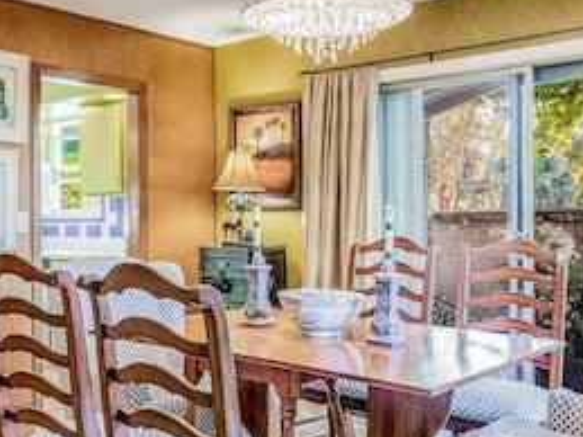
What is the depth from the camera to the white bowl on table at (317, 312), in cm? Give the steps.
Edge pixels: (279, 299), (365, 303)
Actual size parallel to the image plane ~ 29.3 cm
Size in pixels = sqrt((365 - 279)**2 + (303 - 299)**2) = 86 px
Focal length ~ 770 px
Distance = focal length * actual size / size in pixels = 770 * 29.3 / 86 = 262.3 cm
